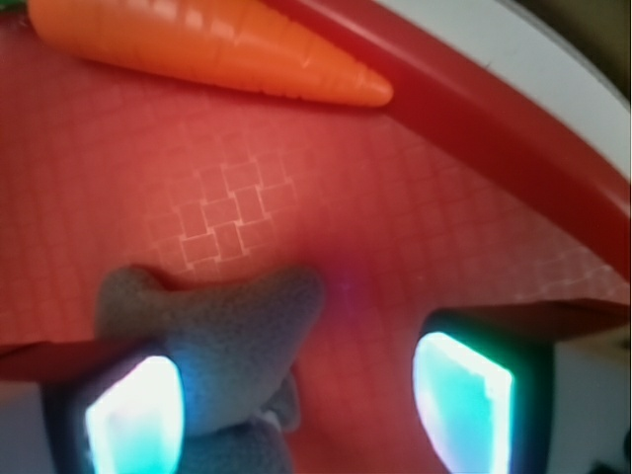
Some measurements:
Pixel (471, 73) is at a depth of 7cm.
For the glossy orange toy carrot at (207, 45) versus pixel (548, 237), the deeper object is pixel (548, 237).
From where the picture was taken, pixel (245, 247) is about 9cm away.
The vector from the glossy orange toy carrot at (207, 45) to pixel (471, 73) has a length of 6cm.
